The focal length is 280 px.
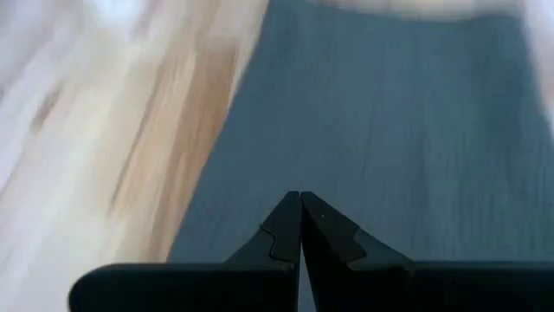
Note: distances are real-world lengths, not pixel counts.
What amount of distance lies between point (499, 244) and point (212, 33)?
0.28 meters

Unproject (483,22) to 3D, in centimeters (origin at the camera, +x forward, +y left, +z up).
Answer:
(27.3, -20.3, 13.2)

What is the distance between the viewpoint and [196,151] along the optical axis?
198 mm

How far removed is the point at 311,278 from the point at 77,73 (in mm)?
257

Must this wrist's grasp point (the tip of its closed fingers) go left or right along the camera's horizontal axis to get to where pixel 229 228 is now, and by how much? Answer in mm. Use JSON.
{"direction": "left", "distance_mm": 39}

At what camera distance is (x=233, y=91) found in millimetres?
226

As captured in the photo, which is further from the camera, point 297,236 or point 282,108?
point 282,108

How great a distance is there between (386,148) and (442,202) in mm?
51

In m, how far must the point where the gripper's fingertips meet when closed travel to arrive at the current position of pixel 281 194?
0.07

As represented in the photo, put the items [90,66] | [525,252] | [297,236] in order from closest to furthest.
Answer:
[297,236] < [525,252] < [90,66]

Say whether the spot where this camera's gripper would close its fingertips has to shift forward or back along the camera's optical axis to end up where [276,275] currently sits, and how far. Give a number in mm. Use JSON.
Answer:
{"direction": "back", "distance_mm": 76}

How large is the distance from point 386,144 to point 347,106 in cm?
4.3

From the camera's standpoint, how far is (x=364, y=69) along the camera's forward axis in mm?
240

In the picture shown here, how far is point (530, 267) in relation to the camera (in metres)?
0.04

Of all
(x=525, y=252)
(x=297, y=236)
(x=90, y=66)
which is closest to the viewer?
(x=297, y=236)

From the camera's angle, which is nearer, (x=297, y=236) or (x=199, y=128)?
(x=297, y=236)

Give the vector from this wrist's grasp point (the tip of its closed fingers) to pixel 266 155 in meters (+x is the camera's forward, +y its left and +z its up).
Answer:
(0.088, 0.018, 0.020)

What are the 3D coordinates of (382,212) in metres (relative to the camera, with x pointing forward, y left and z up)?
(0.179, -0.068, -0.036)

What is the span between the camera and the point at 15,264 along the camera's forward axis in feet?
0.52

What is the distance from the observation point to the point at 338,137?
0.676 feet

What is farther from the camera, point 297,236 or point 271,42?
point 271,42

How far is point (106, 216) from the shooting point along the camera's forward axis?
6.86 inches

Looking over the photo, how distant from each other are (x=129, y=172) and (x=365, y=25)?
9.61 inches

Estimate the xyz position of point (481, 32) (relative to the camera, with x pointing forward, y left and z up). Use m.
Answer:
(0.265, -0.196, 0.119)

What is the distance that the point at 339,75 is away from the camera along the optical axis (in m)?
0.24

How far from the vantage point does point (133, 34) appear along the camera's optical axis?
0.856 feet
